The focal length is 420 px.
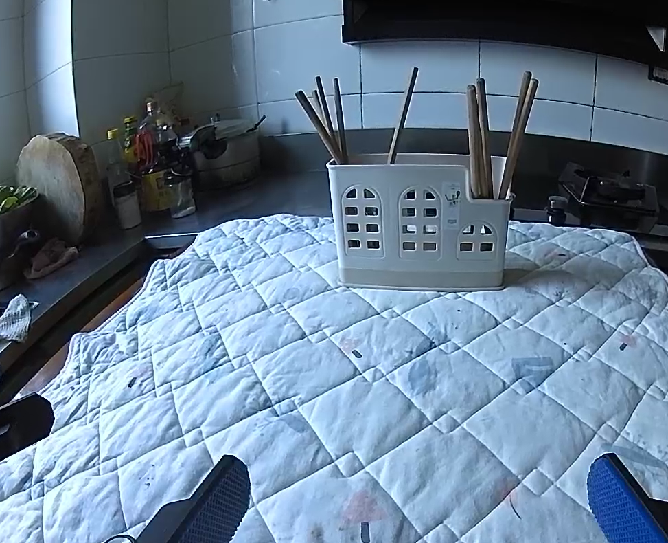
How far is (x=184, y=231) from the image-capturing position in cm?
86.8

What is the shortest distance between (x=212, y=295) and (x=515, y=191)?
0.73 m

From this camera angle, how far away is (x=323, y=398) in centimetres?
32.1

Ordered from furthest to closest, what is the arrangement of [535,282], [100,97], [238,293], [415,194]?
[100,97], [238,293], [535,282], [415,194]

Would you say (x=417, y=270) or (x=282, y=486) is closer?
(x=282, y=486)

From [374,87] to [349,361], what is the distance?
983mm

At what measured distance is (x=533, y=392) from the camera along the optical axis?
11.60 inches

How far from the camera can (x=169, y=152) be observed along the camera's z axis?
0.98 meters

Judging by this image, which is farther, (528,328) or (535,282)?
(535,282)

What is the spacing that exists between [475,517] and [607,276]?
15.30 inches

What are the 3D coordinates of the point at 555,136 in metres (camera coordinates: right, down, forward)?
(0.595, -0.404, 1.031)

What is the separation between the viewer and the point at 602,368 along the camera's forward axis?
305mm

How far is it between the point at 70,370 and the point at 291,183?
2.629ft

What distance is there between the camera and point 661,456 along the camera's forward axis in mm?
209

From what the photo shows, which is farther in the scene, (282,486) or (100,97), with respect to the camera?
(100,97)

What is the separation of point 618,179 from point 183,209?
3.428 ft

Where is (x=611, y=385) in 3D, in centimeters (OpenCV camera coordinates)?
(22.6, 8.9, 28.3)

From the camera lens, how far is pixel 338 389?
32.8cm

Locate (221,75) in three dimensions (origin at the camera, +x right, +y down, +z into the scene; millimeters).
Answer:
(-380, -632, 1227)

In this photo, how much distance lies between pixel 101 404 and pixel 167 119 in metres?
0.85

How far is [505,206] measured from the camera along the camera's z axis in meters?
0.41

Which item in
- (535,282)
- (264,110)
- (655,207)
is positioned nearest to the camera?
(535,282)

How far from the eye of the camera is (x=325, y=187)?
1.03 m
